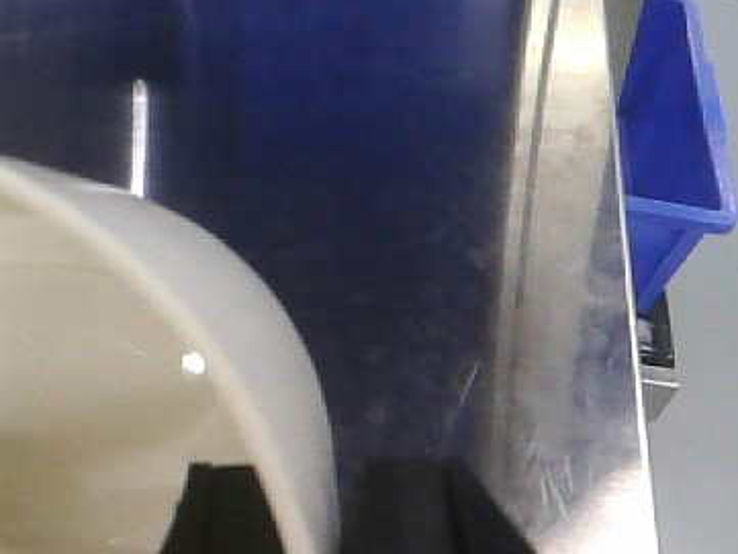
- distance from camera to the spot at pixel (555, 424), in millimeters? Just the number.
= 342
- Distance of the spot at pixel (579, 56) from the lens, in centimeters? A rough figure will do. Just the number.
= 46
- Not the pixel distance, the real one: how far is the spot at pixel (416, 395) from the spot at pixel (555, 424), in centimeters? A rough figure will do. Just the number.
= 5
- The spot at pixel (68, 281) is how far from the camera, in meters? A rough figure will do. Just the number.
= 0.16
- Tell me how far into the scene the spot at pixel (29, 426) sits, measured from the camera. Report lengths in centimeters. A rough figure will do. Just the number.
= 17
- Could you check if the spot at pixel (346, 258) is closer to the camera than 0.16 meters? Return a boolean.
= false
